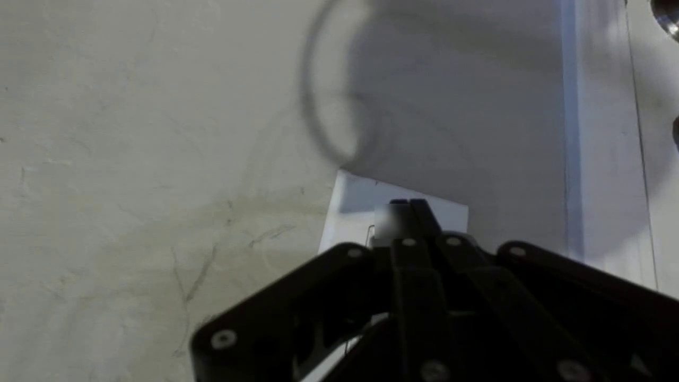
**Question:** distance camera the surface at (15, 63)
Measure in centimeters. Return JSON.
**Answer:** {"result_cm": 20.0}

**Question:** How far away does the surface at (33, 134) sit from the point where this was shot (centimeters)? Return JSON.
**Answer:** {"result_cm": 19.1}

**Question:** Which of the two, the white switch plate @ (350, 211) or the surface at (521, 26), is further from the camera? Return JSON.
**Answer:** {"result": "surface at (521, 26)"}

